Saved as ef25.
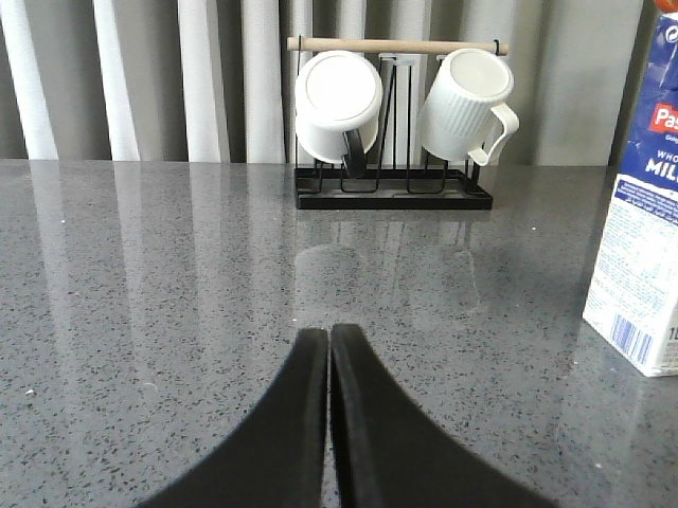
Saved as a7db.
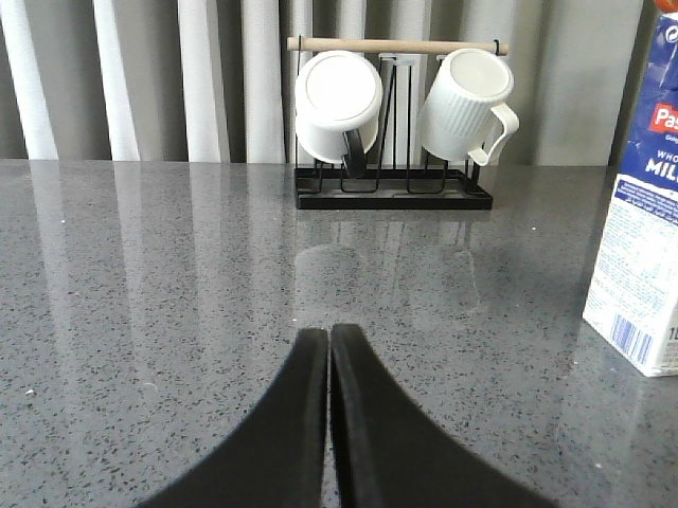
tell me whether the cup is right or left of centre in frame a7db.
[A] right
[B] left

[A]

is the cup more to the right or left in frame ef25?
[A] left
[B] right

[B]

